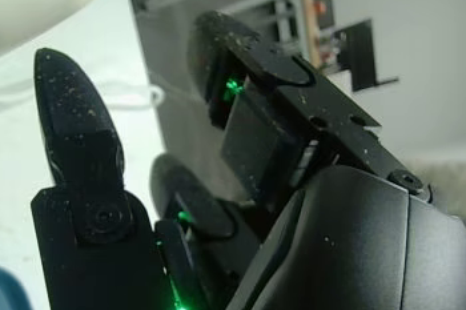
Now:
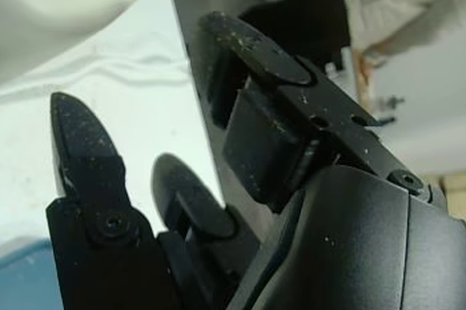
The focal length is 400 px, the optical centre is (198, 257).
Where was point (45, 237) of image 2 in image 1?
out of view
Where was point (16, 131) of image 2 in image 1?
out of view
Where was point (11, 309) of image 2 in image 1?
out of view
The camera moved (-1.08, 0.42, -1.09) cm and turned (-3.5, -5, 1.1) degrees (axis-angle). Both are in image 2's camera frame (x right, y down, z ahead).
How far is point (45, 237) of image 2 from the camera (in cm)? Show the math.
Match in image 1: out of view, so can't triangulate
Depth by eye ≈ 28.8 cm
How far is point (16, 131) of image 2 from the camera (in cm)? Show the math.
Match in image 1: out of view, so can't triangulate
Depth by eye ≈ 27.4 cm
